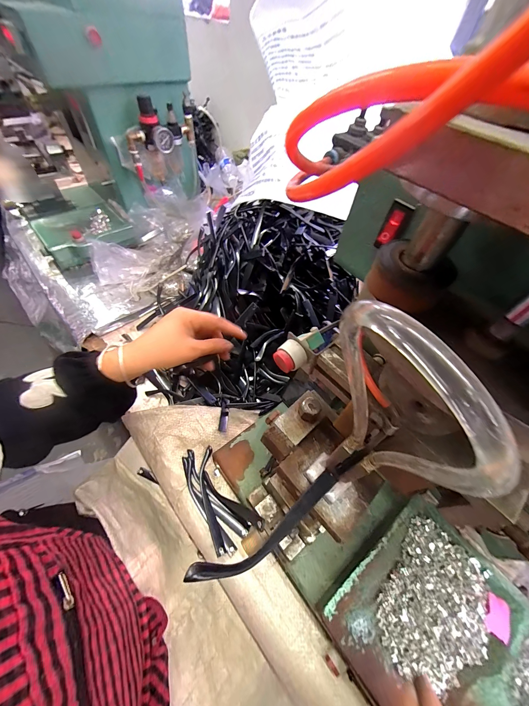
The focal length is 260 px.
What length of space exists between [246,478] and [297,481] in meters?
0.162

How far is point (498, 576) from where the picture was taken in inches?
12.60

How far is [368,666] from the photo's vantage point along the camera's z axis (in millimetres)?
267

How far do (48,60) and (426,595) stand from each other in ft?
3.738

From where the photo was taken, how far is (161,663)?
11.99 inches

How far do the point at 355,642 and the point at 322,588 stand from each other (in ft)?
0.171

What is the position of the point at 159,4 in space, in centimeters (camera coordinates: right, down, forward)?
(-18.2, -60.5, 45.4)

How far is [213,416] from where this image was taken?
0.444 meters

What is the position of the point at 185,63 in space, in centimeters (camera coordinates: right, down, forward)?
(-18.3, -67.3, 60.7)

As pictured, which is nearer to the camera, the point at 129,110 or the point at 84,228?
the point at 129,110

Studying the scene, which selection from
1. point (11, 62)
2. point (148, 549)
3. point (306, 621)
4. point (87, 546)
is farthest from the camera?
point (11, 62)

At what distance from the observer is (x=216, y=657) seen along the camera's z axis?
1.179 ft

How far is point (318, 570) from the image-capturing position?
32.5 cm

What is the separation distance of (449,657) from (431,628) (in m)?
0.026

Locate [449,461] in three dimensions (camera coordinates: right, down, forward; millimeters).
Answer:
(100, 58, 141)

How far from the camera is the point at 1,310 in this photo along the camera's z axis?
149.5 cm

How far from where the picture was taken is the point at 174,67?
62.4cm

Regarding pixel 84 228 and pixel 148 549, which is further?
pixel 84 228

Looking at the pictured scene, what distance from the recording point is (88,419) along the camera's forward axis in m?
0.351

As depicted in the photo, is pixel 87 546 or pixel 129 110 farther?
pixel 129 110

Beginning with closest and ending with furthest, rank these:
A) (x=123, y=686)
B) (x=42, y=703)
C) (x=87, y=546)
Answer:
(x=42, y=703) < (x=123, y=686) < (x=87, y=546)

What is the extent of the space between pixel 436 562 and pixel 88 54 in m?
1.084

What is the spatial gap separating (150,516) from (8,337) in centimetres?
179.5
